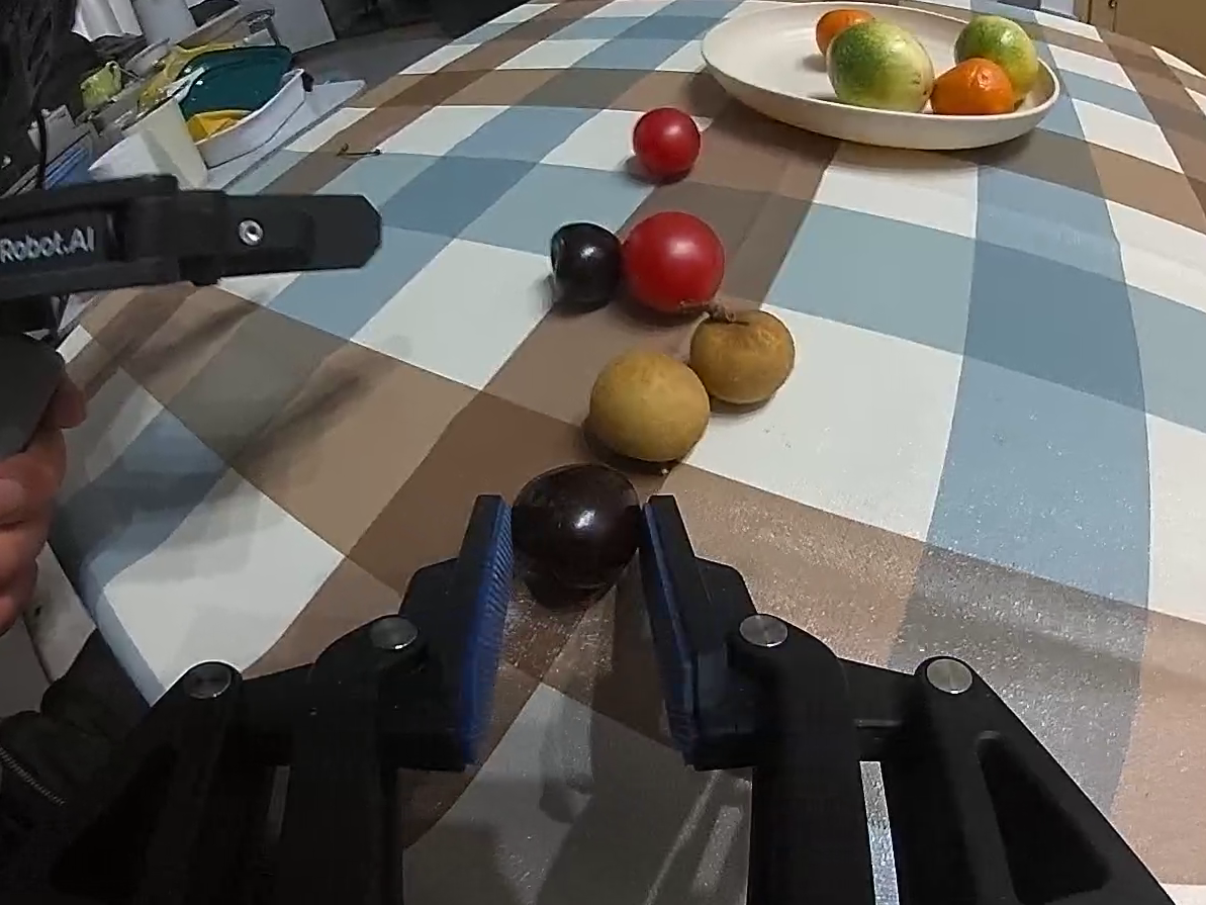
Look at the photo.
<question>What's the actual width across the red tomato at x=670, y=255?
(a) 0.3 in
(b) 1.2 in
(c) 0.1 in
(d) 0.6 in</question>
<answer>(b)</answer>
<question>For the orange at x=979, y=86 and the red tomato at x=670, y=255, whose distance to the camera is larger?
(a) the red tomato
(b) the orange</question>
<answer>(b)</answer>
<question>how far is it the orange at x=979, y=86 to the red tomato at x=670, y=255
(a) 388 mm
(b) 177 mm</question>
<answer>(b)</answer>
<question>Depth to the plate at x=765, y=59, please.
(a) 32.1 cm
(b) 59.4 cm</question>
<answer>(a)</answer>
